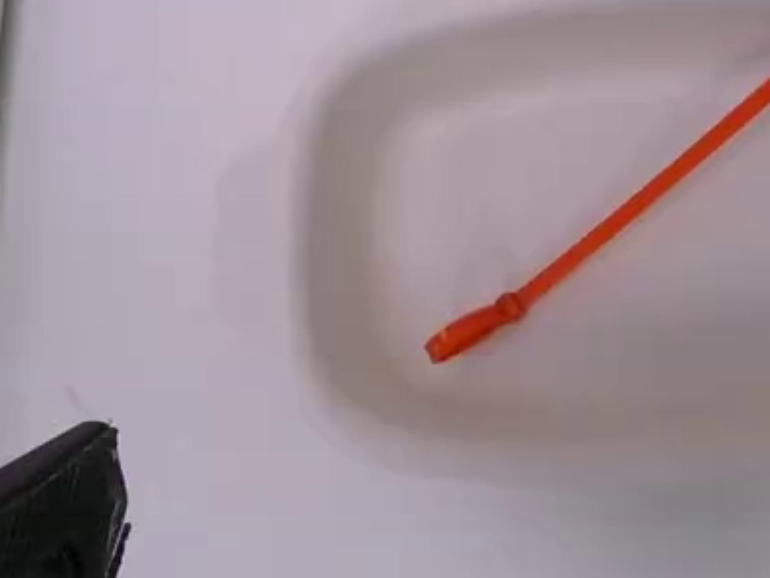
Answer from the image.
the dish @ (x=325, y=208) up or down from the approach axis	Down.
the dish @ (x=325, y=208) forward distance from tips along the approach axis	15.5 cm.
